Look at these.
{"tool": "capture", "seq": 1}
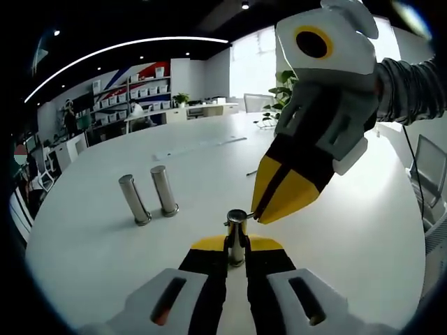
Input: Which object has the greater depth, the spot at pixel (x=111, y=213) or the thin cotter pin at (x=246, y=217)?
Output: spot at pixel (x=111, y=213)
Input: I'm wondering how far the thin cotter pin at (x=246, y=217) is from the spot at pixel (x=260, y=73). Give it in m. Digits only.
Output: 3.65
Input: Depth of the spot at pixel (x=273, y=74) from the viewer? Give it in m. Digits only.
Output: 2.57
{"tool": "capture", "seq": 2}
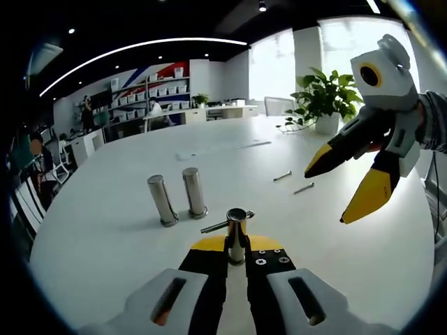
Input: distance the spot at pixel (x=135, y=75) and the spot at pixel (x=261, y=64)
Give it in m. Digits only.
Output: 4.23
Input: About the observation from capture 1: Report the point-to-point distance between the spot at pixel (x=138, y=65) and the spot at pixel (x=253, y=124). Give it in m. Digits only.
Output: 5.45
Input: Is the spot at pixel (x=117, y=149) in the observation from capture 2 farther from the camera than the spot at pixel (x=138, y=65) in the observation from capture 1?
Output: No.
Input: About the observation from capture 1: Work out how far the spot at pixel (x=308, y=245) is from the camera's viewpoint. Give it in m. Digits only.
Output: 0.13
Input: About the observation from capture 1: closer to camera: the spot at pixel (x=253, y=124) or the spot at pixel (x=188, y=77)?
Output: spot at pixel (x=253, y=124)
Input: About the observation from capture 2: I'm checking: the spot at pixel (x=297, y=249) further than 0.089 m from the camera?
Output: Yes.
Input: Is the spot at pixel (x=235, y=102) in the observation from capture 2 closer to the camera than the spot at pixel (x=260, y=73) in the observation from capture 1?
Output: No.
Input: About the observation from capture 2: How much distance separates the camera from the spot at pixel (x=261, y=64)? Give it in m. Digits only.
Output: 3.16
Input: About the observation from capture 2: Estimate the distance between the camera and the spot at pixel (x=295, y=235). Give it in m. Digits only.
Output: 0.15
